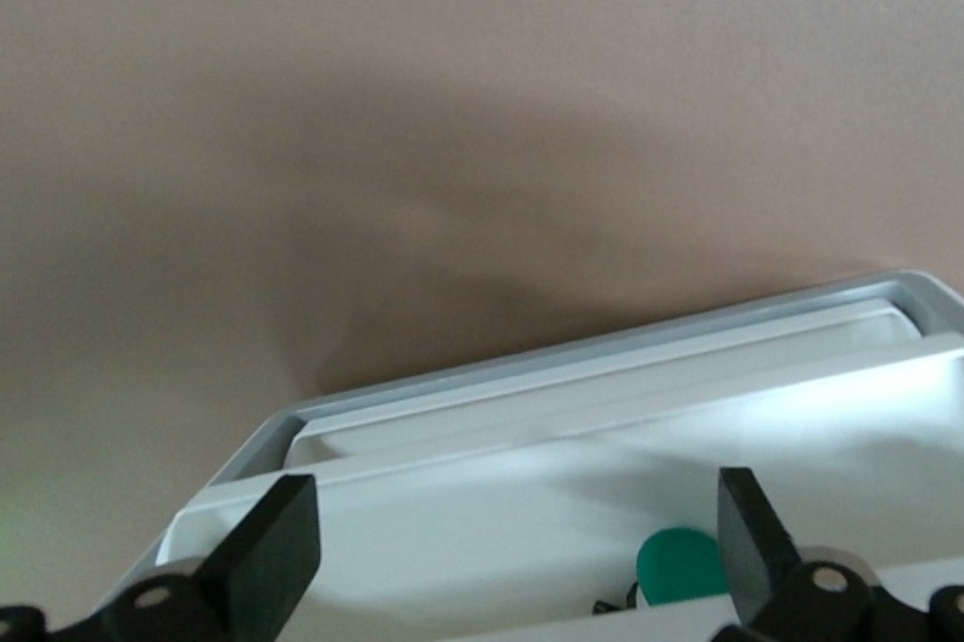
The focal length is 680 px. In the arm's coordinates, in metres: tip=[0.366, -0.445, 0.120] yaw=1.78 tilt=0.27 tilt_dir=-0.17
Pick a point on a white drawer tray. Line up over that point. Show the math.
White drawer tray: at (578, 415)
Spot straight below the gripper: (569, 280)
Offset right in the image ~ 0.011 m
Offset up in the image ~ -0.006 m
Image right, in the arm's axes = (cos(yaw), sin(yaw)) = (cos(1.78), sin(1.78)) = (-0.208, 0.978)
Image up, in the arm's axes = (-sin(yaw), cos(yaw)) = (-0.978, -0.208)
Move = offset right * image right + offset up * image up = 0.011 * (-0.208, 0.978) + (-0.006) * (-0.978, -0.208) = (0.004, 0.012) m
Target = tip + move = (0.366, -0.445) + (0.004, 0.012) = (0.370, -0.433) m
Length of the move = sqrt(0.004**2 + 0.012**2) = 0.013 m
Already lined up (within 0.02 m)? 0.013 < 0.02, so yes
